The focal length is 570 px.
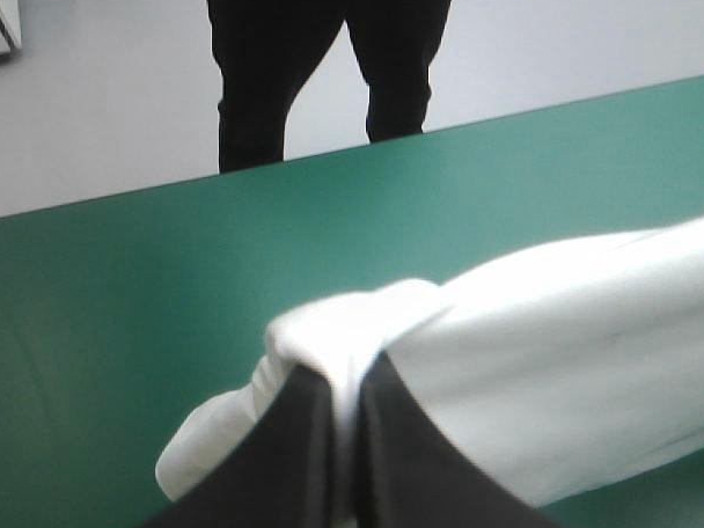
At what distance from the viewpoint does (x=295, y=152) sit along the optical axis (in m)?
1.759

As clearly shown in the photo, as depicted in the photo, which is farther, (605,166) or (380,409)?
(605,166)

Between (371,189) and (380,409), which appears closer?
(380,409)

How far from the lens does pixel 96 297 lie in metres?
0.563

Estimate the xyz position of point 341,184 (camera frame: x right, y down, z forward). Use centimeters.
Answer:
(-1.2, -9.0, 64.2)

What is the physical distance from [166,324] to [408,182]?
29.9cm

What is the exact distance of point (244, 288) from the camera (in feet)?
1.870

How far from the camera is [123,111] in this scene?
71.69 inches

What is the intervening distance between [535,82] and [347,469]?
2.018 m

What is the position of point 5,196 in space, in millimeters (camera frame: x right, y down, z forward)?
(-1003, -197, 1649)

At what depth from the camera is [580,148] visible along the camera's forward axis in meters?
0.670

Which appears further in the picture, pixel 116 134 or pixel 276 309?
pixel 116 134

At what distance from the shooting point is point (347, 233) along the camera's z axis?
0.608m

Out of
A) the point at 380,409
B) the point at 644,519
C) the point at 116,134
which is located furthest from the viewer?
the point at 116,134

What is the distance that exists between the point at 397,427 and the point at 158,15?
7.551 feet

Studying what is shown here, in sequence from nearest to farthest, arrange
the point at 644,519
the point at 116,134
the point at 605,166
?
the point at 644,519
the point at 605,166
the point at 116,134

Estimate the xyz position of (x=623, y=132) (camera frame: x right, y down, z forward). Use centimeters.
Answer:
(32.2, -15.7, 68.4)

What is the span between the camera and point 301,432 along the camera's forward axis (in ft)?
0.273

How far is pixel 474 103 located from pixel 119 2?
136.1 centimetres

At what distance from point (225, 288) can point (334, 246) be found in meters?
0.119

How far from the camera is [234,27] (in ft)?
2.963

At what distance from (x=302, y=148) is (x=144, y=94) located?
57.6 cm

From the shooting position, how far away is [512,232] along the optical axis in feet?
1.998
